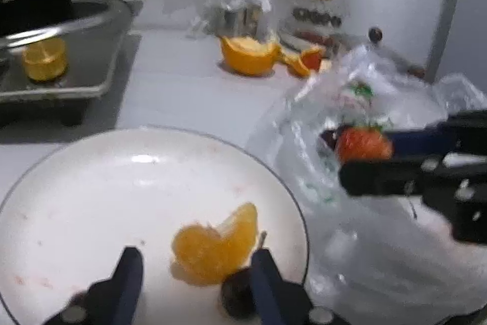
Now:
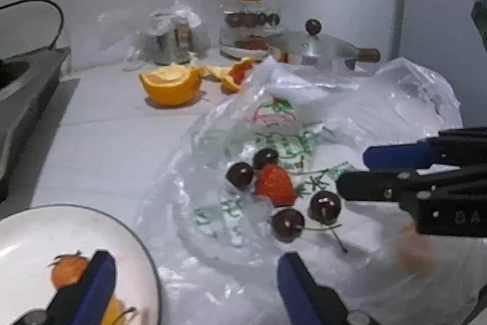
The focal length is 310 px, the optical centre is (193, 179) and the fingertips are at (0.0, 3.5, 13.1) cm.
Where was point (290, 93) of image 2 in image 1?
[373, 82]
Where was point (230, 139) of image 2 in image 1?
[318, 110]
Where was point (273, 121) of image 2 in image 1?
[351, 103]
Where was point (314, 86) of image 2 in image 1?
[391, 81]
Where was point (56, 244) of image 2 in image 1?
[161, 167]
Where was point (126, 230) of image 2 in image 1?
[249, 160]
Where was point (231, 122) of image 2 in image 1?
[320, 96]
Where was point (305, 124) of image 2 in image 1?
[373, 113]
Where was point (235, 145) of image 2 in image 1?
[320, 116]
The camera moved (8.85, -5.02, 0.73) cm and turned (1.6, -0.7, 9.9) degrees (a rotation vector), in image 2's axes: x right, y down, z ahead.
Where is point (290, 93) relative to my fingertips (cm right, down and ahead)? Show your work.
Match in image 1: (373, 82)
Lens distortion: too large to triangulate
Depth by eye ≈ 29.5 cm
Right of the camera ≈ 9.8 cm
Down from the camera ≈ -8.7 cm
From the fingertips = (right, down, depth) - fingertips = (9.8, -8.7, 29.5) - (0.0, 3.5, 13.1) = (9.8, -12.2, 16.4) cm
Between the fingers? no
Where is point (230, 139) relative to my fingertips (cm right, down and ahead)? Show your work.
Match in image 1: (318, 110)
Lens distortion: too large to triangulate
Depth by eye ≈ 29.9 cm
Right of the camera = (x - centre x) · depth / focal length = (230 - 193) · 29.9 / 310 = 3.6 cm
Down from the camera = (y - centre y) · depth / focal length = (139 - 179) · 29.9 / 310 = -3.9 cm
From the fingertips = (right, down, depth) - fingertips = (3.6, -3.9, 29.9) - (0.0, 3.5, 13.1) = (3.6, -7.4, 16.8) cm
Between the fingers? no
